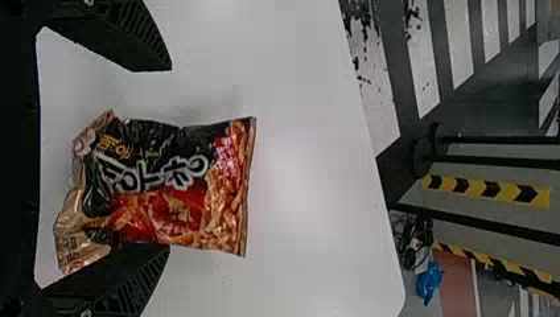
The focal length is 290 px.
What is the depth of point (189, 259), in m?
0.360
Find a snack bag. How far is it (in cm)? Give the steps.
Location: (157, 193)
Edges: (72, 191), (246, 199)
Apparent span = sqrt((246 - 72)^2 + (199 - 191)^2) = 174 px
Physical span: about 16.6 cm
Distance = focal length * physical span / apparent span = 290 * 16.6 / 174 = 27.7 cm
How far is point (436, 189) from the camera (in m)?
2.276
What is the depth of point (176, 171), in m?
0.285
